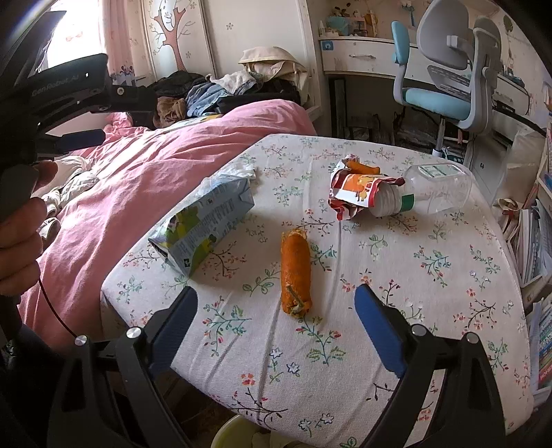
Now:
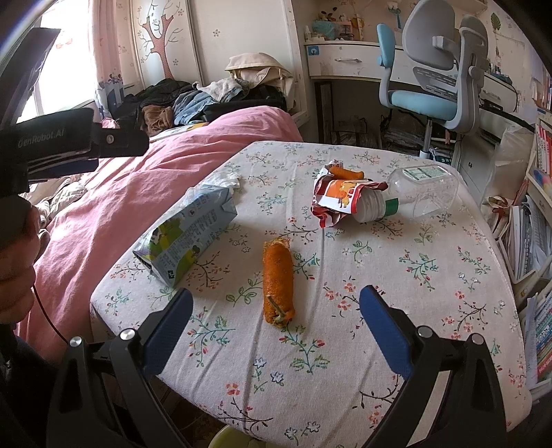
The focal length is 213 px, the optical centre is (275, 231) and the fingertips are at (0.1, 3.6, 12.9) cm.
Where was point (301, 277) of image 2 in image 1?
[318, 269]
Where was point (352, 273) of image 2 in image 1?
[368, 266]
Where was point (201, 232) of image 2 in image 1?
[218, 221]
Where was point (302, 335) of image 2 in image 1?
[319, 326]
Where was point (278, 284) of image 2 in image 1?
[296, 275]
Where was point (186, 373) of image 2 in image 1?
[200, 362]
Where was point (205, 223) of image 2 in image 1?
[223, 213]
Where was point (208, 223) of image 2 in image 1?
[225, 212]
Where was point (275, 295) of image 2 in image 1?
[293, 285]
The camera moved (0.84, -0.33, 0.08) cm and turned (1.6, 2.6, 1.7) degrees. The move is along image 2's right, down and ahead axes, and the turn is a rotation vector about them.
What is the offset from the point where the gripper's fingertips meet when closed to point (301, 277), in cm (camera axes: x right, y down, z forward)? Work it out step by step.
Match in image 1: (318, 269)
Lens distortion: small
Corrected for the turn = (318, 269) rotated by (-1.6, -2.6, -1.7) degrees = (309, 274)
Shift in x = 309 − 301 = 8 px, too small to triangulate
Depth ≈ 19.1 cm
Right of the camera = (x − centre x) × depth ÷ focal length = (301 − 275) × 19.1 ÷ 213 = 2.3 cm
Down from the camera = (y − centre y) × depth ÷ focal length = (277 − 231) × 19.1 ÷ 213 = 4.1 cm
Offset = (right, down, depth) − fingertips = (2.3, 4.1, 19.1) − (0.1, 3.6, 12.9) = (2.2, 0.5, 6.2) cm
Between the fingers? no
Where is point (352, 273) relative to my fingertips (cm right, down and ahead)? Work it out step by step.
Match in image 1: (368, 266)
Lens distortion: small
Corrected for the turn = (368, 266) rotated by (-1.6, -2.6, -1.7) degrees = (358, 269)
Shift in x = 358 − 352 = 6 px, too small to triangulate
Depth ≈ 18.5 cm
Right of the camera ≈ 7.1 cm
Down from the camera ≈ 3.9 cm
Offset = (right, down, depth) − fingertips = (7.1, 3.9, 18.5) − (0.1, 3.6, 12.9) = (7.0, 0.3, 5.6) cm
Between the fingers? no
